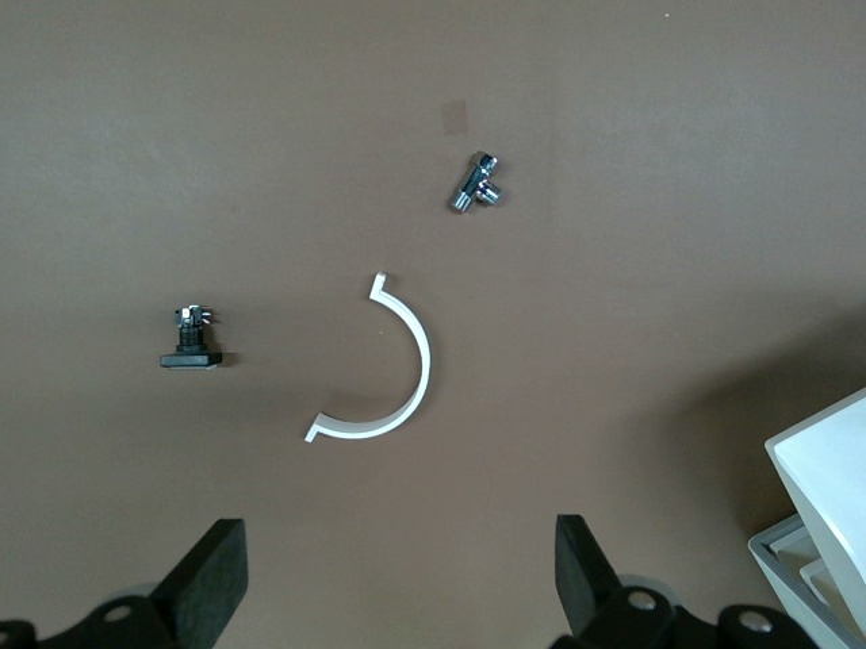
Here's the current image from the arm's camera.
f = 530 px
Input: How far in front of the tool tip does the white curved clip sit along the approach axis, ignoring sideways offset?
A. 14.1cm
B. 38.6cm
C. 64.0cm
D. 23.3cm
Output: B
Input: up/down in my cam frame to face the small metal fitting at (476, 188)
A. down
B. up
Output: B
Input: For alignment with the white curved clip, is a rightward move of the end effector required?
A. Yes
B. No
Output: B
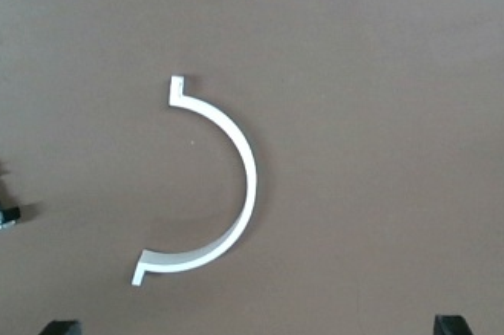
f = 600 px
Input: How far in front of the tool tip does the white curved clip sit along the approach axis, ignoring sideways offset?
A. 18.7cm
B. 36.8cm
Output: B
Input: For alignment with the white curved clip, is a rightward move of the end effector required?
A. No
B. Yes
Output: A
